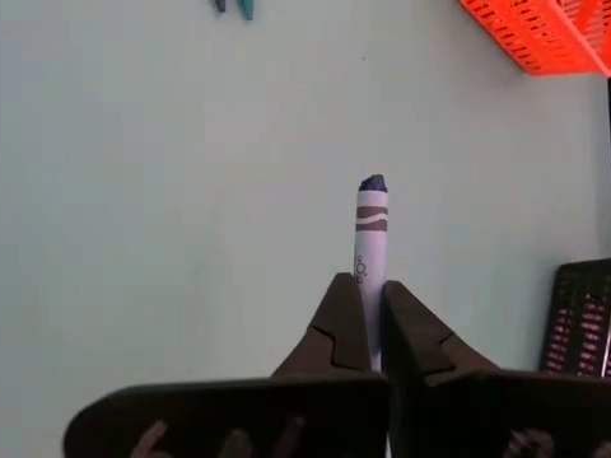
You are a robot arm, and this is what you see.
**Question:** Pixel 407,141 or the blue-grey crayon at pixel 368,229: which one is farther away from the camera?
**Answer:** Pixel 407,141.

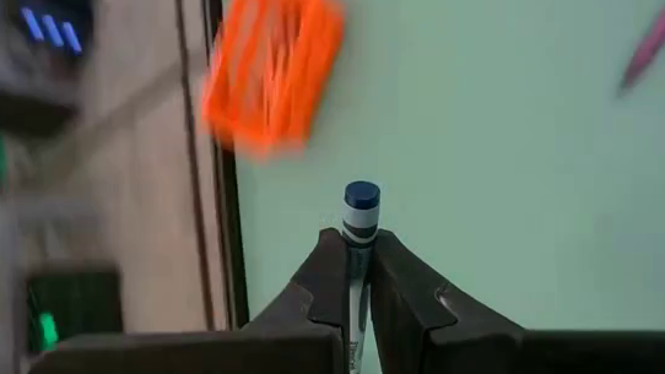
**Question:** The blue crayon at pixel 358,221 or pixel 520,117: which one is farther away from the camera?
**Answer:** Pixel 520,117.

